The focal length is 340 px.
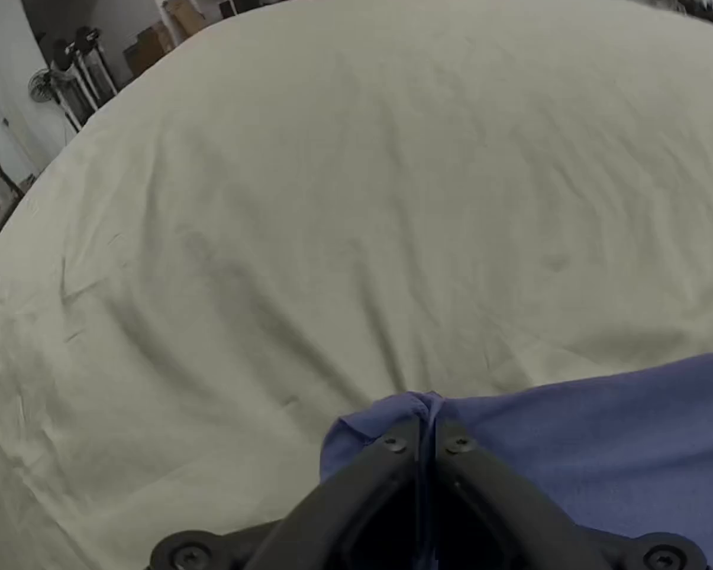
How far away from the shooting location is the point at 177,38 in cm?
368.2

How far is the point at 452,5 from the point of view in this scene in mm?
385

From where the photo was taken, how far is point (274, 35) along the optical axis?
0.44 m

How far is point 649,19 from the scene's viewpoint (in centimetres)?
29.5

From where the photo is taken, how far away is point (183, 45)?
0.64 meters

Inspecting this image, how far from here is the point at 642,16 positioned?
304 millimetres

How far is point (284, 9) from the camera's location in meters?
0.57
